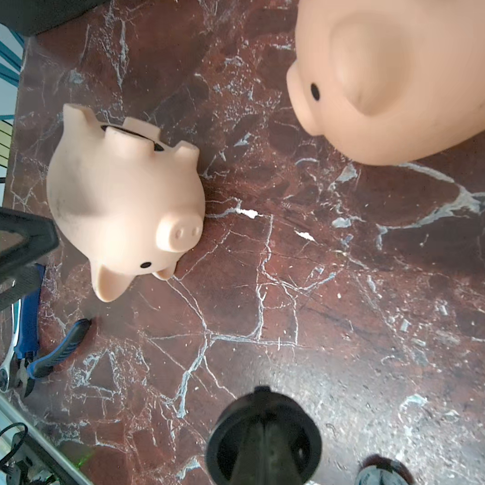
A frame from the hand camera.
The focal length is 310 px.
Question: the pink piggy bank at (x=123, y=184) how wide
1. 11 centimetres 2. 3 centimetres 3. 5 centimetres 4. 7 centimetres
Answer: 1. 11 centimetres

